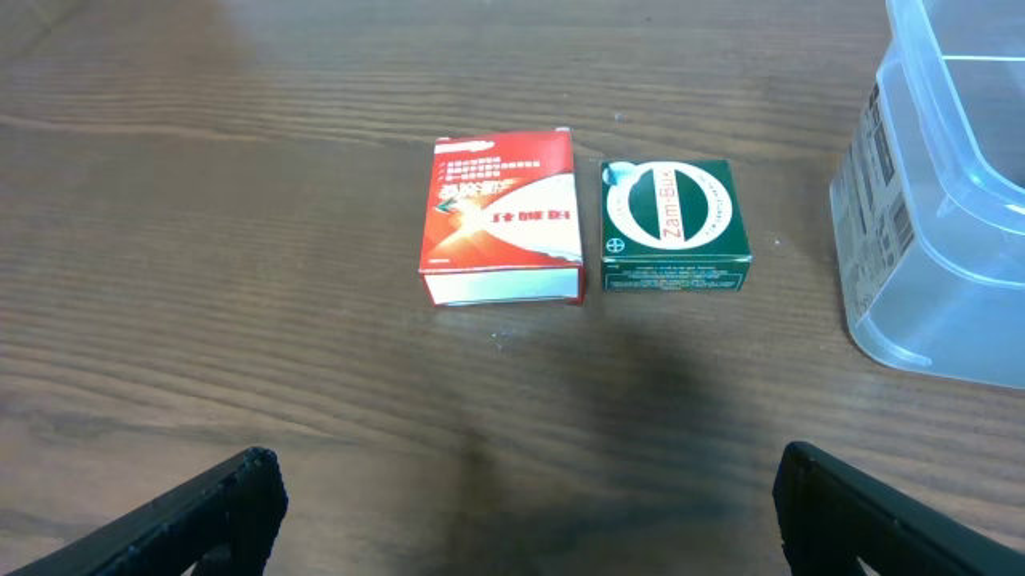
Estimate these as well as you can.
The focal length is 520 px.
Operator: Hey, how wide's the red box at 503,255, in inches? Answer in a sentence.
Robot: The physical width of the red box at 503,255 comes out to 3 in.
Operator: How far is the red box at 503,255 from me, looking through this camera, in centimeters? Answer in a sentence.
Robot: In camera coordinates, the red box at 503,255 has a depth of 23 cm.
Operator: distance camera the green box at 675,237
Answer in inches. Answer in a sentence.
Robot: In camera coordinates, the green box at 675,237 has a depth of 9 in.
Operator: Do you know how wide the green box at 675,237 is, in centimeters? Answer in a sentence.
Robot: From the image, the width of the green box at 675,237 is estimated at 6 cm.
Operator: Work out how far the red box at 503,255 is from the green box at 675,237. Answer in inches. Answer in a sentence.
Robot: The green box at 675,237 lies at a distance from the red box at 503,255 of about 3 in.
